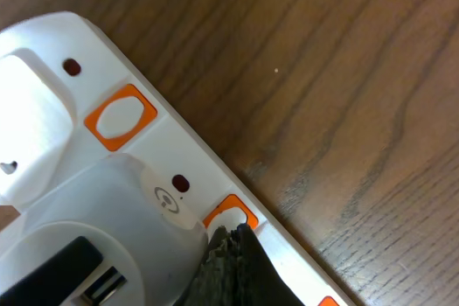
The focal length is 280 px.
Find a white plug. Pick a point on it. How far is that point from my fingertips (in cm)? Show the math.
Where the fingertips would meet: pixel (221, 251), depth ≈ 9.5 cm
White plug: pixel (8, 116), depth ≈ 9.4 cm
Forward = object depth - fingertip depth = 9.4 - 9.5 = -0.1 cm
Right of the fingertips ≈ -7.1 cm
Down from the fingertips ≈ -4.5 cm
Total distance = √(forward² + right² + down²) = √((-0.1)² + (-7.1)² + (-4.5)²) = 8.4 cm
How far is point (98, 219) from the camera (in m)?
0.068
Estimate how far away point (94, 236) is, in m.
0.067
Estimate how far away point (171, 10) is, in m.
0.117
